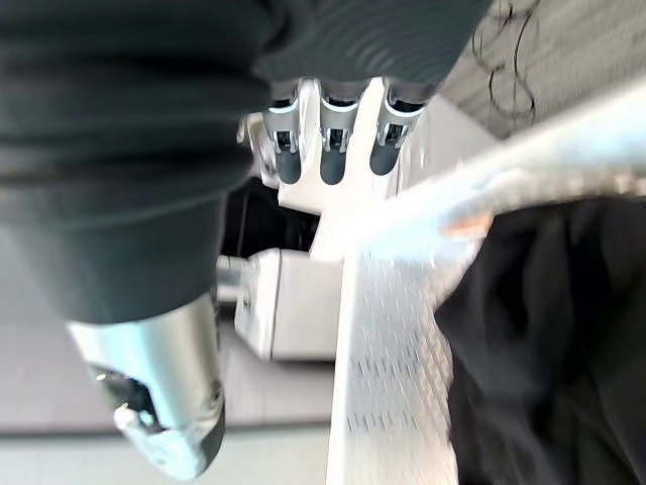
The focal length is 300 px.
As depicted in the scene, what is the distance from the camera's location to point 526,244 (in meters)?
0.166

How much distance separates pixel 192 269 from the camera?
0.209ft

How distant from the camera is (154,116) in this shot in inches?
1.74

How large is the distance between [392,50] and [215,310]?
0.070m

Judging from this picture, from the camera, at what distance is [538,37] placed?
776 mm

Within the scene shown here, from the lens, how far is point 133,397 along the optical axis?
70 millimetres

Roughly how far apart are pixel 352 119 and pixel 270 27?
11.1 cm

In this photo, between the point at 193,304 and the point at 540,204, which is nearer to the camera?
the point at 193,304

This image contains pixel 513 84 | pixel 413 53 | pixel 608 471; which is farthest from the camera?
pixel 513 84

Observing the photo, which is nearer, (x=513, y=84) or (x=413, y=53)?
(x=413, y=53)

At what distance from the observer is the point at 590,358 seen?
141 mm

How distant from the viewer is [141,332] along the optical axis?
0.208 ft

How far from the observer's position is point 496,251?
17.1cm

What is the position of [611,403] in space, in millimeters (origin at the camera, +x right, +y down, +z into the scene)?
(127, 64, 127)

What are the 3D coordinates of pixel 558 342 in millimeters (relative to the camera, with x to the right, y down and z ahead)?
(119, 43, 148)

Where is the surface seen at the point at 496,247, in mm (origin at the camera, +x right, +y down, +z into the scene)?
(102, -4, 172)

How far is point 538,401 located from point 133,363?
7.12 inches

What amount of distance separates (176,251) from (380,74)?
57 millimetres

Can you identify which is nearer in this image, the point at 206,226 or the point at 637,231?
the point at 206,226

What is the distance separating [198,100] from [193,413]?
0.071 m

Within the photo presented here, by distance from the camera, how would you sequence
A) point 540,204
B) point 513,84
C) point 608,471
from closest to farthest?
point 608,471 → point 540,204 → point 513,84

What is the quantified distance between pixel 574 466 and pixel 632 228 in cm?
11.5

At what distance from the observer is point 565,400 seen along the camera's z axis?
146 millimetres
